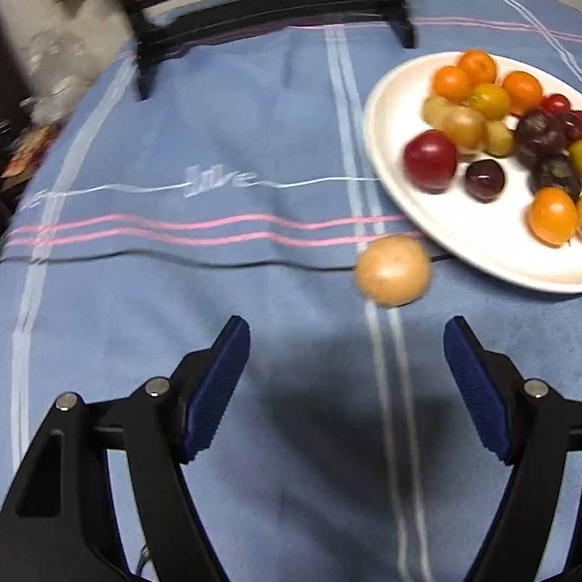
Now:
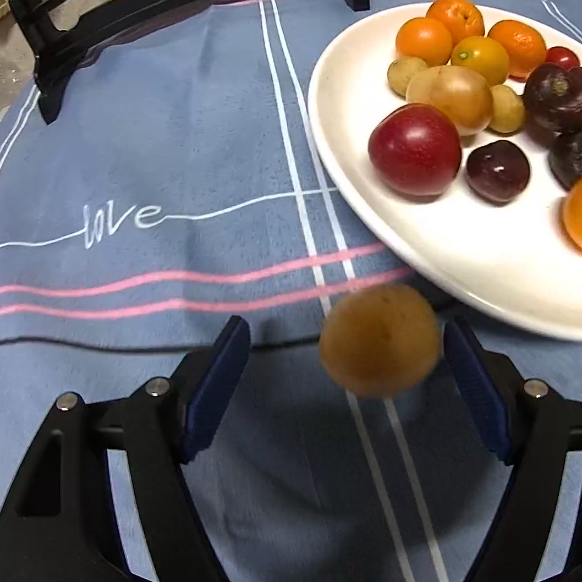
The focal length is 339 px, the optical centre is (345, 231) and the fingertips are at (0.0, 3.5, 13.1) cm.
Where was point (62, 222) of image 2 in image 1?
[164, 176]
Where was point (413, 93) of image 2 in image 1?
[433, 121]
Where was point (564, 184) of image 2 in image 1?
[534, 194]
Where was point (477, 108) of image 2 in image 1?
[475, 136]
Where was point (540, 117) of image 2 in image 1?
[521, 146]
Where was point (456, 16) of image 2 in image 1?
[477, 66]
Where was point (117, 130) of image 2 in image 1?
[214, 115]
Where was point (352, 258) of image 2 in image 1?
[384, 221]
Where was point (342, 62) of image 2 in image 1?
[389, 92]
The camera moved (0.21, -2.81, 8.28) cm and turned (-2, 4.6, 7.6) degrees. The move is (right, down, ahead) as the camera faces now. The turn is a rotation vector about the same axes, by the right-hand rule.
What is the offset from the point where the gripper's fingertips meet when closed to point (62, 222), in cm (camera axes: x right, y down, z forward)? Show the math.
Match in image 1: (164, 176)
Lens distortion: too large to triangulate
Depth ≈ 16.1 cm
Right of the camera ≈ -18.1 cm
Down from the camera ≈ -0.6 cm
Offset = (right, down, depth) - fingertips = (-18.1, -0.6, 16.1) - (0.0, 3.5, 13.1) = (-18.1, -4.1, 3.0) cm
Would closing now pinch that exact spot? no
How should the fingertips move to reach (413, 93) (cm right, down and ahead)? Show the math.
Match in image 1: (433, 121)
Lens distortion: too large to triangulate
Depth ≈ 15.4 cm
Right of the camera ≈ 3.4 cm
Down from the camera ≈ -6.8 cm
Offset = (right, down, depth) - fingertips = (3.4, -6.8, 15.4) - (0.0, 3.5, 13.1) = (3.4, -10.3, 2.3) cm
Would closing now pinch that exact spot? no
